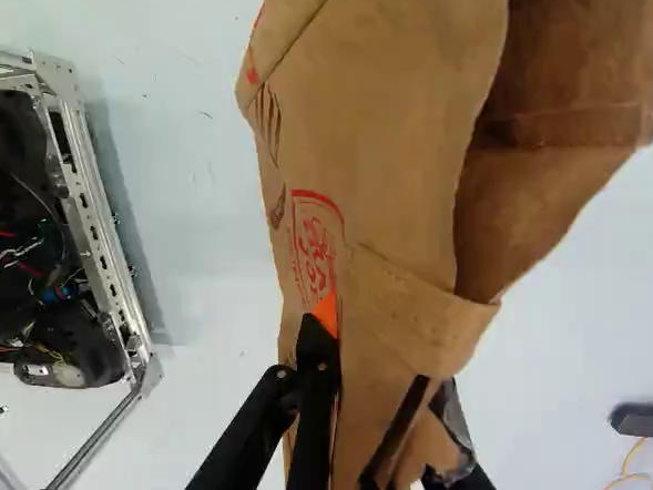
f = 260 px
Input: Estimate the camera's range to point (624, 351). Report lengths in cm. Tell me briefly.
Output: Point (624, 351) is at a depth of 48.1 cm.
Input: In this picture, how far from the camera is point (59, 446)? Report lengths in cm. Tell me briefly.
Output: The camera sees point (59, 446) at a depth of 69.7 cm.
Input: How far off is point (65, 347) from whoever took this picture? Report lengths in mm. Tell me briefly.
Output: Point (65, 347) lies at roughly 419 mm from the camera.
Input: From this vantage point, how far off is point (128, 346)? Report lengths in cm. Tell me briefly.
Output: The range from the camera to point (128, 346) is 48.0 cm.
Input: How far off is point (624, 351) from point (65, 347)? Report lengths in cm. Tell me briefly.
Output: The distance from point (65, 347) to point (624, 351) is 102.0 cm.
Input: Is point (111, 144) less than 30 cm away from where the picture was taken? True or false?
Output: false
